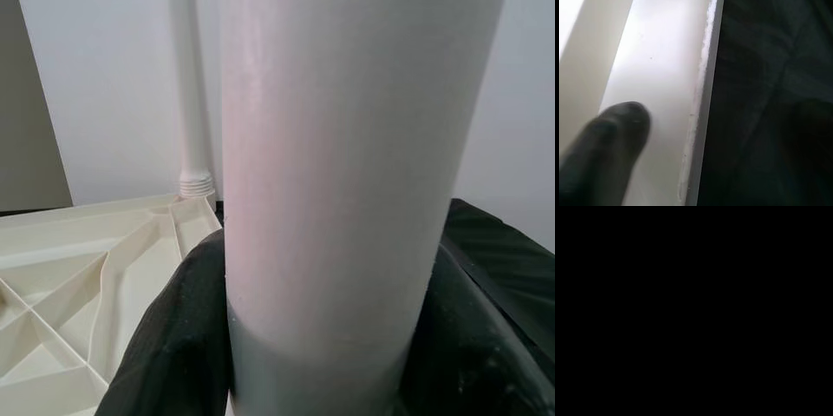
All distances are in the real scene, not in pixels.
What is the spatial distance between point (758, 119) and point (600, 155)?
0.075 m

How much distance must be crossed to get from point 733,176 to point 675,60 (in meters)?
0.080

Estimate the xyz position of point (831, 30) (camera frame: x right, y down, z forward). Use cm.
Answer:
(8.0, -4.3, 14.4)

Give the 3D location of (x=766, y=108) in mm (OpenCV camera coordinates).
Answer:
(34, 3, 122)

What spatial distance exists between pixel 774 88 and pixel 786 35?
0.039 m

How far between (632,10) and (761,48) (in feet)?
0.328

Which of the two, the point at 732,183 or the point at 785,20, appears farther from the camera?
the point at 785,20

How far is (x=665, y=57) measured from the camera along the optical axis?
158 millimetres

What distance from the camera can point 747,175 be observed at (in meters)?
0.105

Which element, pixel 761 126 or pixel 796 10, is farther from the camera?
pixel 796 10

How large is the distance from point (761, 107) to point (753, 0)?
3.21 inches

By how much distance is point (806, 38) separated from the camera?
14.5cm

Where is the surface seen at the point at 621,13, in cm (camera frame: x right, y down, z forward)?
(-5.2, -6.2, 17.1)

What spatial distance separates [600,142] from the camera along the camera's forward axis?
0.219ft

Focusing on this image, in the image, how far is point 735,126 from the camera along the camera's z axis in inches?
4.41

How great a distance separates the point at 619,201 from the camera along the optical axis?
0.222 feet

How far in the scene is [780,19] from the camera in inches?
6.00

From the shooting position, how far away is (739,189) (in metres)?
0.105

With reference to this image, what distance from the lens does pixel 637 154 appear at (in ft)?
0.258

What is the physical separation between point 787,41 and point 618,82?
0.107 m
